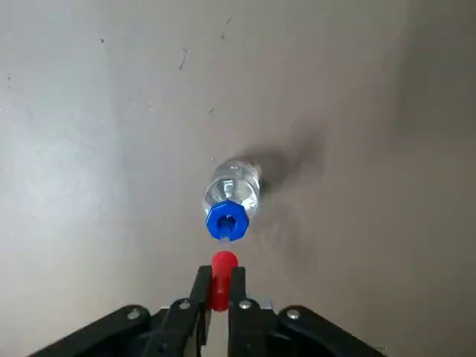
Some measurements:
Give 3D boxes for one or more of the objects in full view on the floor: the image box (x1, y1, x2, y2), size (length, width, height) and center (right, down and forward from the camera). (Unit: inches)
1. clear bottle with blue cap: [203, 159, 260, 242]; [2.1, 1.7, 4.1]; [-0.2, 0.6, 11.4] in

